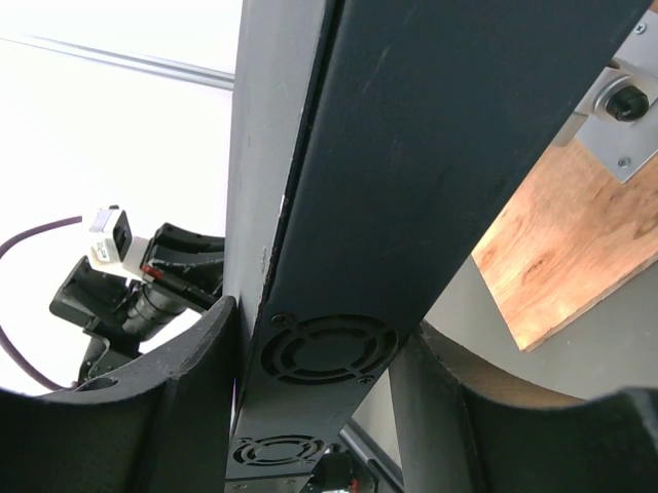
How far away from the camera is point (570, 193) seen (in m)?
0.363

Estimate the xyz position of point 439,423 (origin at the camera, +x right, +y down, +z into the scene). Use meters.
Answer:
(0.023, 0.036, 0.083)

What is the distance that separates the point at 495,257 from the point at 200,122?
0.740 metres

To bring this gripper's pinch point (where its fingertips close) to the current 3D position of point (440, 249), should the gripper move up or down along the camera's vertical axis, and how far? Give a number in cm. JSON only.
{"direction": "up", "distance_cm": 2.0}

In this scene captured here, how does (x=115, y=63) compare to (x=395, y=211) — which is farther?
(x=115, y=63)

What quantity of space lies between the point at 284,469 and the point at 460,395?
0.141 m

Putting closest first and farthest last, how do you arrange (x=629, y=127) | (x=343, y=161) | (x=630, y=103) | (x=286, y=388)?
(x=343, y=161) → (x=286, y=388) → (x=630, y=103) → (x=629, y=127)

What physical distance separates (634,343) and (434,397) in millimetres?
312

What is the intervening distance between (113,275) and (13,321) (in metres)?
0.563

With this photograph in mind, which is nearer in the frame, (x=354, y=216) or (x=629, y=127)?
(x=354, y=216)

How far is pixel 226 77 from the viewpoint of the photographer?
912mm

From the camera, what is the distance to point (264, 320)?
0.304 ft

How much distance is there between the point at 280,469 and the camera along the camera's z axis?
0.596ft

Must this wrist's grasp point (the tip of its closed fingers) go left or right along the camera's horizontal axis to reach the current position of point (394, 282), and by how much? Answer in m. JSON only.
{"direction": "right", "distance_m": 0.018}

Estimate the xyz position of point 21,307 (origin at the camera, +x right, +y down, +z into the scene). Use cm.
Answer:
(-63.3, 11.9, 81.9)

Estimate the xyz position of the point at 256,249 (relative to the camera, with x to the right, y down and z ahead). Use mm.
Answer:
(-18, 0, 101)

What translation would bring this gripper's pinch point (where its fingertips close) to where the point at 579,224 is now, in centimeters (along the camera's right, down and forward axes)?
(22.4, -4.3, 20.3)

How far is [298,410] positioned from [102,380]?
74mm

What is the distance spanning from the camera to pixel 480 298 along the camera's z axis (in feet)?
1.548

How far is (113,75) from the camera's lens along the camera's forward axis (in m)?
0.854

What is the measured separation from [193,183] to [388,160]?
935 millimetres

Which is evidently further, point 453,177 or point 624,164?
point 624,164

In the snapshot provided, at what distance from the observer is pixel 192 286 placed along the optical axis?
430 millimetres

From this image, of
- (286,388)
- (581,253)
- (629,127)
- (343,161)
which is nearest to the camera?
(343,161)

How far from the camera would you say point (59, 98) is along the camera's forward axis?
82.7 cm

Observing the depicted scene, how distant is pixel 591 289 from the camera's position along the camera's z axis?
0.336m

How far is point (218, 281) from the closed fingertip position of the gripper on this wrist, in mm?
313
